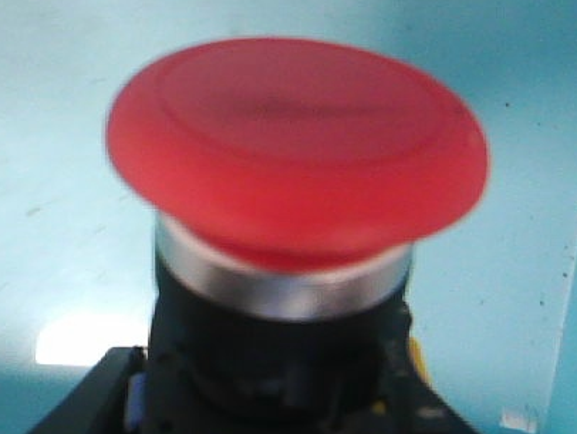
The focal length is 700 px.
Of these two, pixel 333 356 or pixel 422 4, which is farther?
pixel 422 4

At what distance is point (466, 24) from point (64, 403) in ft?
0.532

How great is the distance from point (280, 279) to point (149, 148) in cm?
1.7

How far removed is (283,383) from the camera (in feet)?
0.242

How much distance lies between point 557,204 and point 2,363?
0.587 feet

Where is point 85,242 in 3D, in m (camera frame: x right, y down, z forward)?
(-0.063, 0.008, 0.214)

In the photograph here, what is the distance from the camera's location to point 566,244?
0.711ft

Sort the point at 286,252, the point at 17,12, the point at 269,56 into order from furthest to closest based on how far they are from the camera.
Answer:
the point at 17,12
the point at 269,56
the point at 286,252

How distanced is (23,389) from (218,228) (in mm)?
187

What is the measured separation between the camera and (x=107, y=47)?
205mm

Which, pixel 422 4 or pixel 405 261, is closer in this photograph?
pixel 405 261

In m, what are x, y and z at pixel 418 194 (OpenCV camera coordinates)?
(0.013, -0.002, 0.069)

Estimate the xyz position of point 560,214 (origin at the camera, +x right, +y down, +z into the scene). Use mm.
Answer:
(81, -1, 216)

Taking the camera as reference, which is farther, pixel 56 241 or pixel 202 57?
pixel 56 241

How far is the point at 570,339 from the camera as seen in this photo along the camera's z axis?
0.215m

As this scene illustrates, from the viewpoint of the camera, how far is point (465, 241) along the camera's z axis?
0.216 metres

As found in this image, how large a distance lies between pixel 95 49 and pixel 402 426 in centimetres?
15.5

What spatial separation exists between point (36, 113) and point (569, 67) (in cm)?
15.7

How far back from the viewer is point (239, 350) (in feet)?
0.228

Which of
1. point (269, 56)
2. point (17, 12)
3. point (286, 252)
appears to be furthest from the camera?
point (17, 12)

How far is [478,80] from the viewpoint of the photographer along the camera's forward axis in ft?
0.685

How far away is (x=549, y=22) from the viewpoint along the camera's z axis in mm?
207

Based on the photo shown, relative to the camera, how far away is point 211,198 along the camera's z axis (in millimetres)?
61
